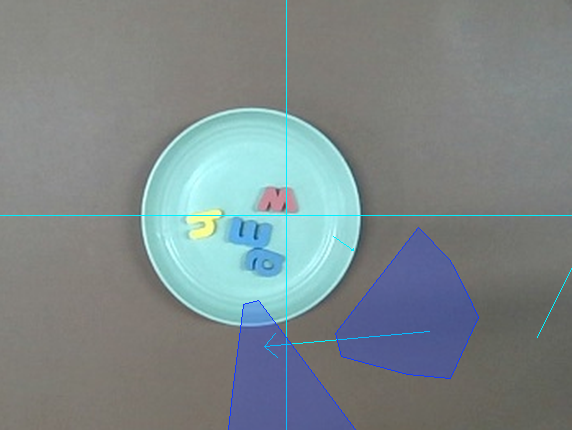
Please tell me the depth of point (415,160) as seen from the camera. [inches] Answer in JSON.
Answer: {"result_in": 24.3}
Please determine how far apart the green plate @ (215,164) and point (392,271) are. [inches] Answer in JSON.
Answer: {"result_in": 7.8}
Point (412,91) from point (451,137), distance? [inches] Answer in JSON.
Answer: {"result_in": 2.2}
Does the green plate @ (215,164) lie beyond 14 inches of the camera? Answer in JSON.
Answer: {"result": true}
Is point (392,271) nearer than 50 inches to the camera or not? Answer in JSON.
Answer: {"result": true}
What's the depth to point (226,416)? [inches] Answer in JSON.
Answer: {"result_in": 24.4}
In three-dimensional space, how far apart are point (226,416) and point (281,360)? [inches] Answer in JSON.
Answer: {"result_in": 3.1}
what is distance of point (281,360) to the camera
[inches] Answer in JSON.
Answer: {"result_in": 24.4}
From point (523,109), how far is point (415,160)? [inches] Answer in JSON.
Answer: {"result_in": 4.3}
